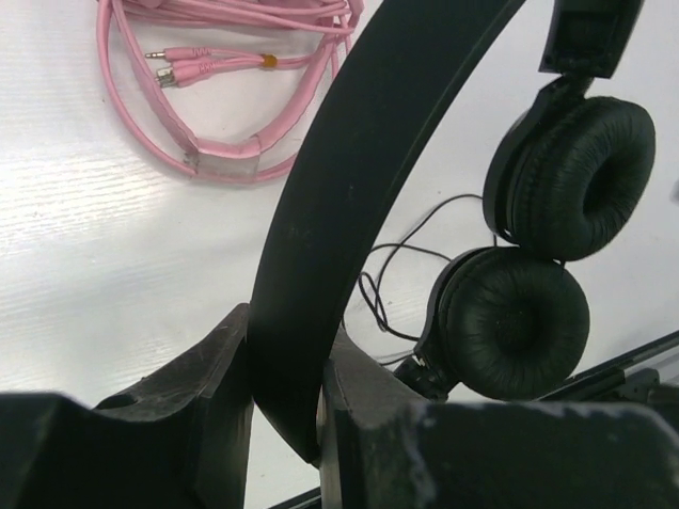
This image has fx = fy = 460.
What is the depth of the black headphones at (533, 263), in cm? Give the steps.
Real size ≈ 12.7 cm
Edges: (476, 391), (609, 97)
Apparent size = √((609 − 476)² + (391 − 97)²) = 323 px
Distance = focal length × real size / apparent size = 460 × 12.7 / 323 = 18.1 cm
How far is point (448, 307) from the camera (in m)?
0.198
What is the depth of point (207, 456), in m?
0.074
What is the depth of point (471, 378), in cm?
19.7
